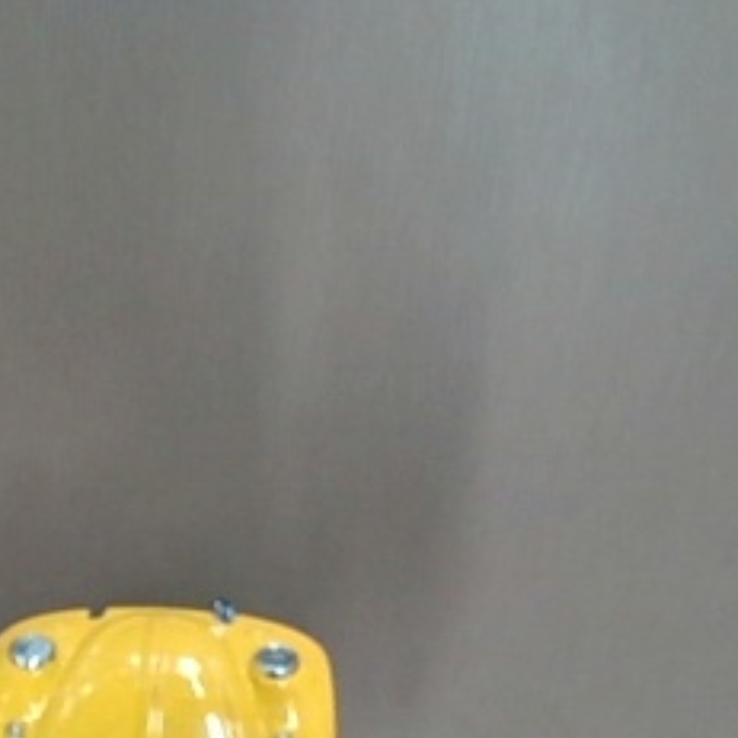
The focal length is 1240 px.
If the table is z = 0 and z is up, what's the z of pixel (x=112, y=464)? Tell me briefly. Its height is 0.0 cm.
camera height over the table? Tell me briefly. The camera is at 17.2 cm.
